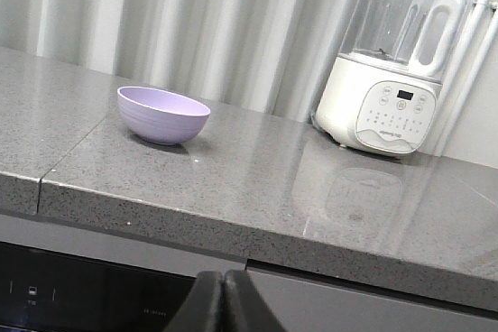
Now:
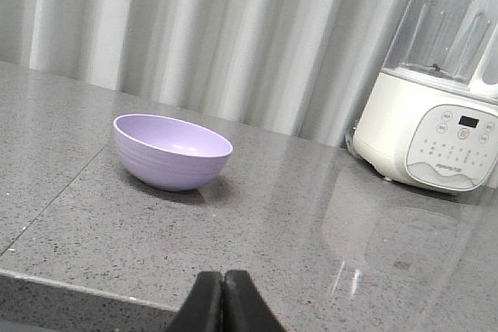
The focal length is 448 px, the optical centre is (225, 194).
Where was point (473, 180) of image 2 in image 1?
[411, 144]
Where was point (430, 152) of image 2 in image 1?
[375, 120]
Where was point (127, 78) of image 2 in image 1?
[122, 65]
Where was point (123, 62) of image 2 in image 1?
[118, 51]
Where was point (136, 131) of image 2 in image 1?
[135, 97]
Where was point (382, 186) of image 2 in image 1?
[338, 151]
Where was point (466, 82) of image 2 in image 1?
[406, 63]
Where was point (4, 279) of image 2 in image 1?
[52, 186]
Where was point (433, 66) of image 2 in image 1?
[379, 50]
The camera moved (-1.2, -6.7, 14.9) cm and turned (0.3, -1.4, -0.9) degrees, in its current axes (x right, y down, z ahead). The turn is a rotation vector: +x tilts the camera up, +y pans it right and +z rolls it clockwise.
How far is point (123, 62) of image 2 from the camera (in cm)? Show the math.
In image 1: (118, 51)
Lens distortion: small
Without the rotation = (118, 51) rotated by (-0.3, 1.4, 0.9) degrees = (132, 53)
Shift in x = 132 − 123 = 9 px, too small to triangulate
Depth by eye ≈ 89.2 cm
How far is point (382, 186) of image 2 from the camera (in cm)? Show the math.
In image 1: (338, 151)
Lens distortion: small
Without the rotation = (338, 151) rotated by (-0.3, 1.4, 0.9) degrees = (350, 155)
Shift in x = 350 − 382 = -32 px
Pixels from centre = 350 − 225 = 125 px
Depth = (focal length × move right − pixels from centre × move ahead) ÷ shift = (448 × (-1.2) − 125 × 14.9) ÷ (-32) = (-537.6 − 1862.5) ÷ (-32) = -2400.1 ÷ (-32) = 75.0 cm
